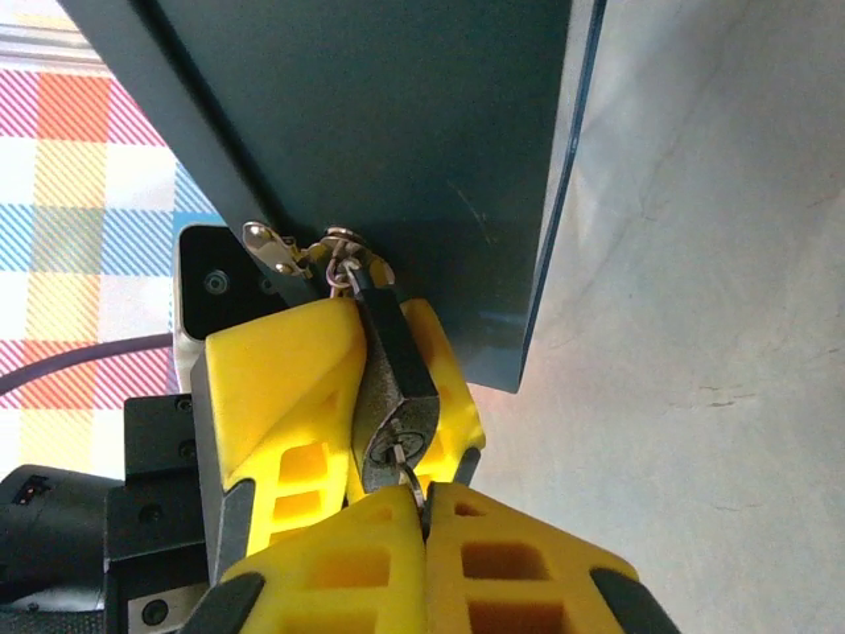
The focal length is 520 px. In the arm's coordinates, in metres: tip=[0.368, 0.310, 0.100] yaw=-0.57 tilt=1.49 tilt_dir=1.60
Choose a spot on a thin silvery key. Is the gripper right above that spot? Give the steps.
Thin silvery key: pixel (415, 485)
Spot straight below the gripper: (424, 514)
Gap right in the image ≈ 0.006 m
Gap up in the image ≈ 0.004 m
Image right, in the arm's axes = (cos(yaw), sin(yaw)) = (cos(-0.57), sin(-0.57)) = (0.842, -0.540)
Image up, in the arm's axes = (-sin(yaw), cos(yaw)) = (0.540, 0.842)
Move = gap right · image right + gap up · image up = 0.006 · (0.842, -0.540) + 0.004 · (0.540, 0.842) = (0.007, 0.000) m
New position = tip + move = (0.368, 0.310) + (0.007, 0.000) = (0.375, 0.310) m
Length of the move = √(0.007² + 0.000²) = 0.007 m
Lined up (within 0.02 m)? 0.007 < 0.02, so yes
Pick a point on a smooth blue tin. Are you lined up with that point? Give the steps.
Smooth blue tin: pixel (396, 119)
Spot straight below the gripper: (424, 514)
Gap right in the image ≈ 0.043 m (measured parallel to the ground, though from here the point appears left of the landing spot)
Gap up in the image ≈ 0.051 m
Image right, in the arm's axes = (cos(yaw), sin(yaw)) = (cos(-0.57), sin(-0.57)) = (0.842, -0.540)
Image up, in the arm's axes = (-sin(yaw), cos(yaw)) = (0.540, 0.842)
Move = gap right · image right + gap up · image up = 0.043 · (0.842, -0.540) + 0.051 · (0.540, 0.842) = (0.064, 0.020) m
New position = tip + move = (0.368, 0.310) + (0.064, 0.020) = (0.432, 0.330) m
Length of the move = √(0.064² + 0.020²) = 0.067 m
Lined up (within 0.02 m)? 0.067 ≥ 0.02, so no
